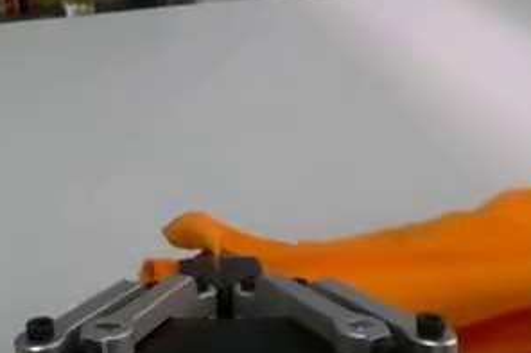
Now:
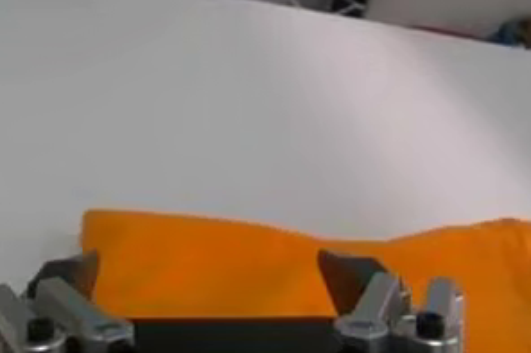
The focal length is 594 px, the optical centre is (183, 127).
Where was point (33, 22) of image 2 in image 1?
[120, 62]
